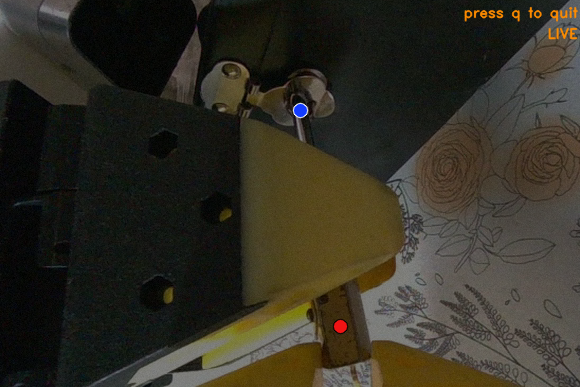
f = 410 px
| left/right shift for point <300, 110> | left 1.3 cm |
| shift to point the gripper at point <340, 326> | left 0.2 cm and up 1.0 cm |
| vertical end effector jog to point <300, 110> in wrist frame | up 4.5 cm |
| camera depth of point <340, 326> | 8.9 cm |
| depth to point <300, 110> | 12.5 cm |
